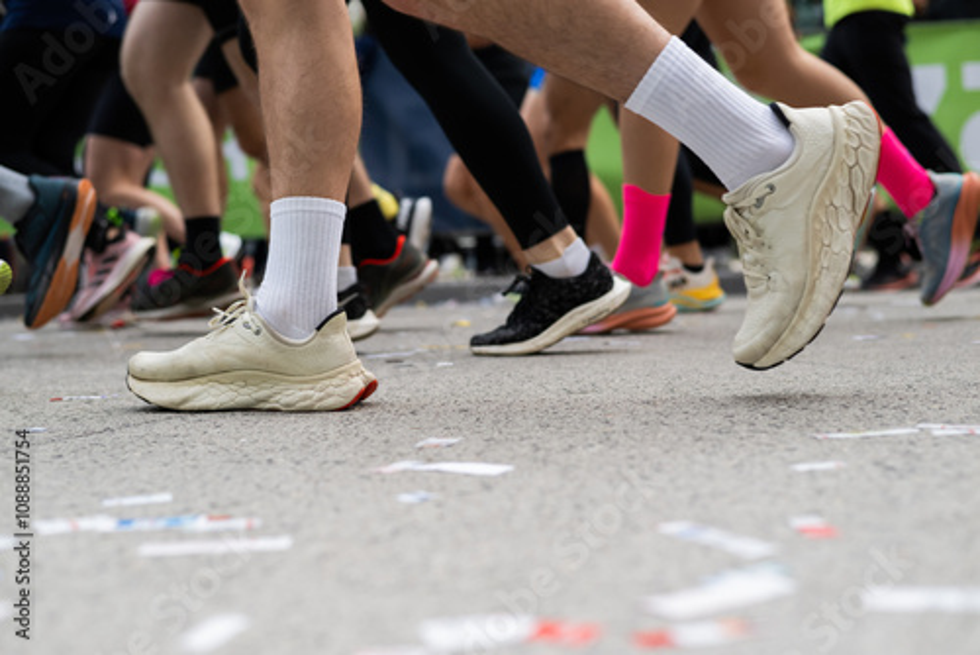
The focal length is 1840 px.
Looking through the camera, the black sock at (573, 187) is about 11.4ft away.
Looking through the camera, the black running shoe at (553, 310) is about 8.6ft away.
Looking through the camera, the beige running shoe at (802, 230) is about 6.5ft away.
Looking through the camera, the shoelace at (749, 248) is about 6.6ft away.
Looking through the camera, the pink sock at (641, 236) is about 10.1ft away.
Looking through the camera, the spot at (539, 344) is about 8.7ft away.
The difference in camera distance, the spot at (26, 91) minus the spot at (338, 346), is 4.2ft.
